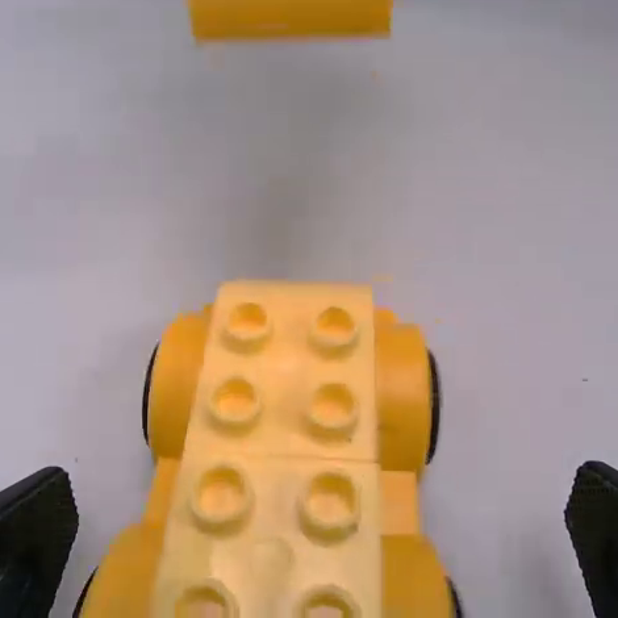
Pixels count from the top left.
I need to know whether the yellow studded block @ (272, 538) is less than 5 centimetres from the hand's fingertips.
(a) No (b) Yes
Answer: (b)
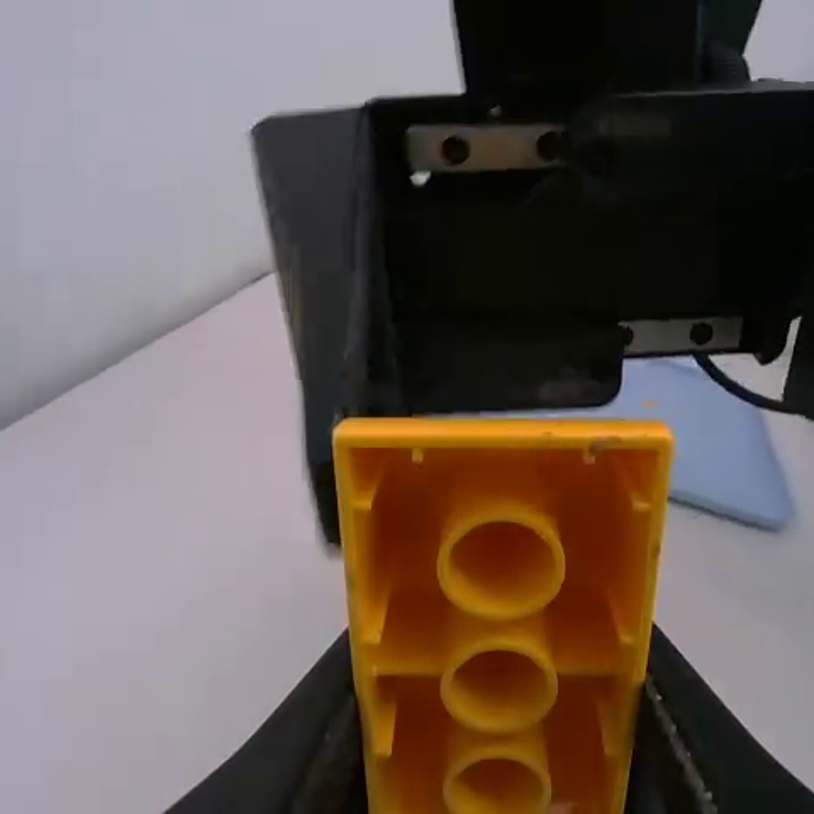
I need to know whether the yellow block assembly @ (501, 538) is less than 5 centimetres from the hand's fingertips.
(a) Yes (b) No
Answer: (a)
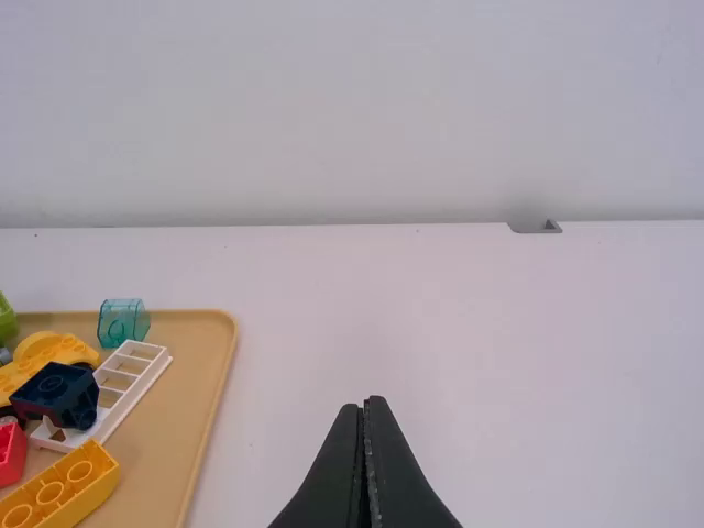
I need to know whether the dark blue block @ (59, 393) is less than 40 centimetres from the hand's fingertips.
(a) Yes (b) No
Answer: (a)
